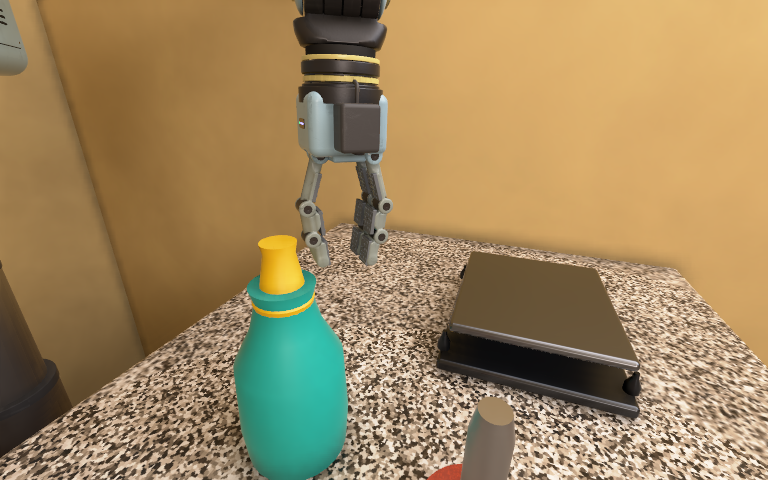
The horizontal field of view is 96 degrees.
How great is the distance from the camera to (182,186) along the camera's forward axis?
1.199m

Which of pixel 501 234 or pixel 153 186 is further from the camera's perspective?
pixel 153 186

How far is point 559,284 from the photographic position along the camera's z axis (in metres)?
0.558

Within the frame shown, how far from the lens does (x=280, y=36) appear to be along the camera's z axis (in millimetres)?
897

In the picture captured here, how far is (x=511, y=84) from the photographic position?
0.761 m

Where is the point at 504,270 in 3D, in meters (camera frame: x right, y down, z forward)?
(0.208, 0.053, 0.601)

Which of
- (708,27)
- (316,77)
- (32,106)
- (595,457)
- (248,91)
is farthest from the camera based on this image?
(32,106)

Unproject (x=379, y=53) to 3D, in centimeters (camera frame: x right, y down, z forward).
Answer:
(-1.1, -44.5, 83.0)

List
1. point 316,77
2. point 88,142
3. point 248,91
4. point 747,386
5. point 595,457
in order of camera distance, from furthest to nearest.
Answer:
point 88,142 → point 248,91 → point 747,386 → point 595,457 → point 316,77

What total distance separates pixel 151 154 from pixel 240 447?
1.168m

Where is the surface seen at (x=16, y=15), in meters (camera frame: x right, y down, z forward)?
(-1.151, -0.703, 1.090)

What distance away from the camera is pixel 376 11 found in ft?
0.841

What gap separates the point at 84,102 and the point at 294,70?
865mm

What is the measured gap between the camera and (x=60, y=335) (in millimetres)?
1325

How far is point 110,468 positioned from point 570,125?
918 millimetres

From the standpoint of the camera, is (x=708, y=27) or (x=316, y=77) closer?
(x=316, y=77)

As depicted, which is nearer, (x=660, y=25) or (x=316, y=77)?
(x=316, y=77)

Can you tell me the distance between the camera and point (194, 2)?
37.18 inches

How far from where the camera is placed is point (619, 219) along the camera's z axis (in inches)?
30.80

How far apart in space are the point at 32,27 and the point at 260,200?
93.7cm

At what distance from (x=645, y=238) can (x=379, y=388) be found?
27.75 inches

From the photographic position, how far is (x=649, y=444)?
1.242 ft

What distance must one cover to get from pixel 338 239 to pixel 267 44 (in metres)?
0.547
